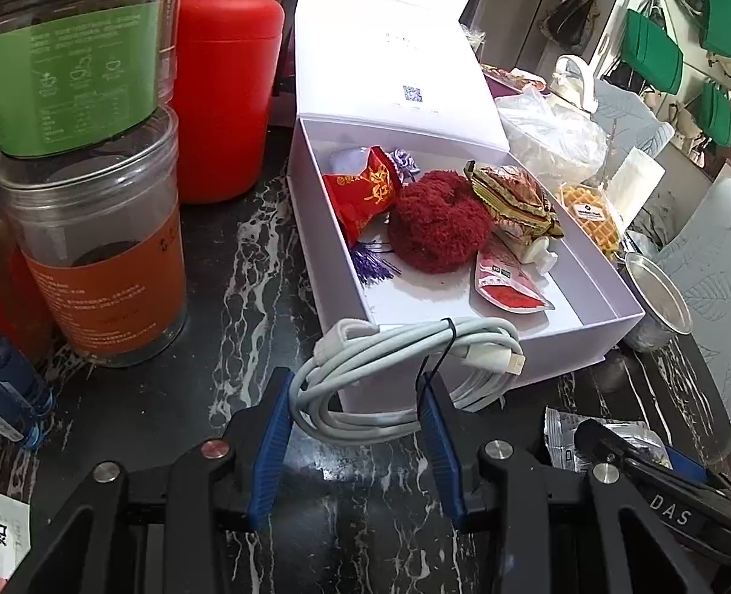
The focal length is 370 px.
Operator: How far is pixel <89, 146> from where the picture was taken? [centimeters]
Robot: 9.1 centimeters.
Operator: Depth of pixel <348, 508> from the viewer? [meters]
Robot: 0.151 meters.
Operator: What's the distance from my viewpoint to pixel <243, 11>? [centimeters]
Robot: 16.5 centimeters.
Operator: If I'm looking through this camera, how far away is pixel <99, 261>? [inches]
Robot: 4.5 inches.
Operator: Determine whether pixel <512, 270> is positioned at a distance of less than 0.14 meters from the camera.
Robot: No.
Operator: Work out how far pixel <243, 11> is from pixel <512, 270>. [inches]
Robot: 10.5 inches.
